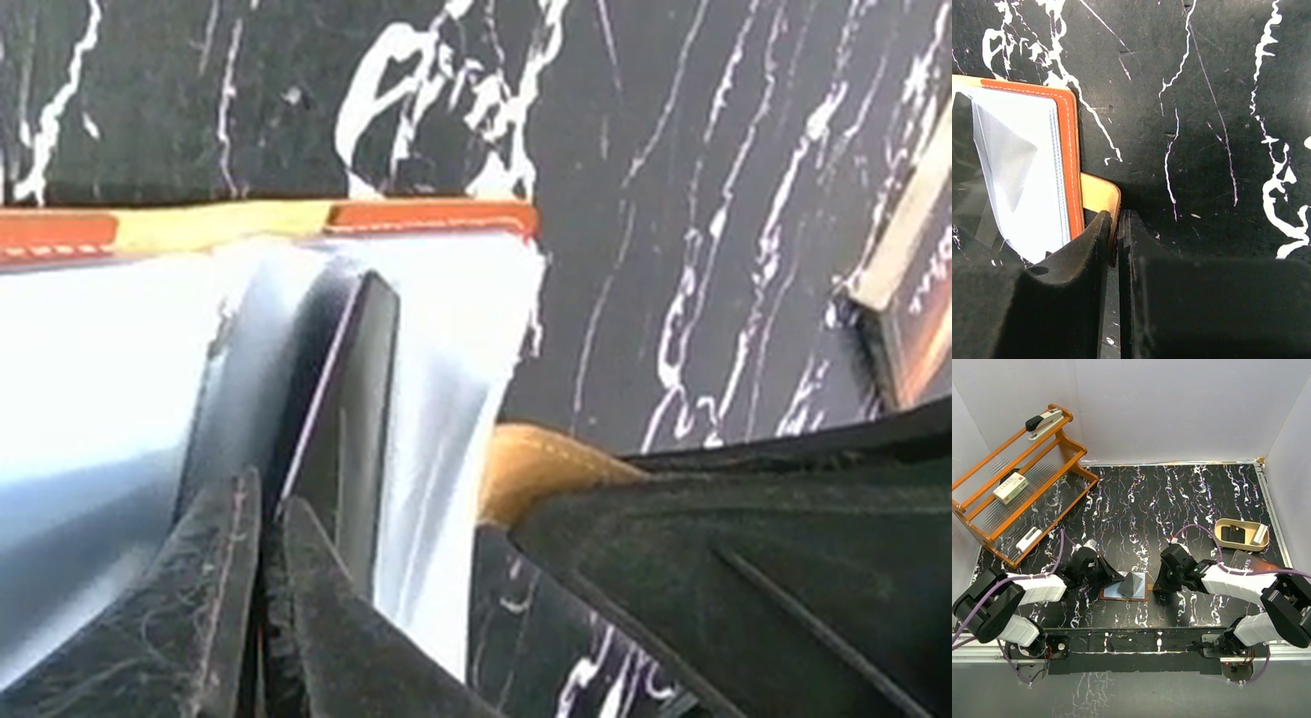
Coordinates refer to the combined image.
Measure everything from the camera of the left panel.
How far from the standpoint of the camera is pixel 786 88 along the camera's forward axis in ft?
1.008

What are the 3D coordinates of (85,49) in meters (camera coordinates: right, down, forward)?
(-0.039, -0.031, 0.123)

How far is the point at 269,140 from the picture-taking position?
15.3 cm

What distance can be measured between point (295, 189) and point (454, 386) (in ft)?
0.152

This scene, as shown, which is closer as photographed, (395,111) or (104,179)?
(104,179)

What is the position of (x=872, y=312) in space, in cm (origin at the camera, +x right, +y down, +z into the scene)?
(13.0, -1.6, 44.7)

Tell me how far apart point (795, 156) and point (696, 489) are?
0.430 feet

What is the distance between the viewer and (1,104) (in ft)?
0.381

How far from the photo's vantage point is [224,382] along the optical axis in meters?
0.151

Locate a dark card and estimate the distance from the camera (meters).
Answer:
[357,428], 0.162 meters

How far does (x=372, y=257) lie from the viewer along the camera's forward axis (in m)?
0.170

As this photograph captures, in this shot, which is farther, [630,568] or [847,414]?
[847,414]

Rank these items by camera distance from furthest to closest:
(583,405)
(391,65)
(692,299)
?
1. (692,299)
2. (583,405)
3. (391,65)

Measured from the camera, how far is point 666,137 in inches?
10.13

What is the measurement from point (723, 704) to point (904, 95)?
23.2 cm

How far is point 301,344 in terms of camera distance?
0.521 ft

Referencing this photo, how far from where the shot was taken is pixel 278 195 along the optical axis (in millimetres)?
159

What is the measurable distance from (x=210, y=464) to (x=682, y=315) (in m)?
0.176
